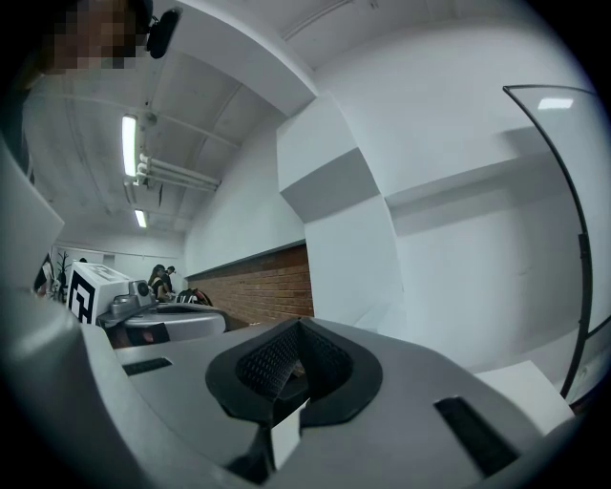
Compare the point at (x=274, y=315) with the point at (x=411, y=231): which one is closer to the camera? The point at (x=411, y=231)
Compare the point at (x=402, y=304) with the point at (x=366, y=226): which one is closer to the camera? The point at (x=402, y=304)
Compare the point at (x=343, y=248) with the point at (x=219, y=234): which one is closer to the camera? The point at (x=343, y=248)
Depth estimate for the point at (x=289, y=149), please. Round it. About 67 centimeters
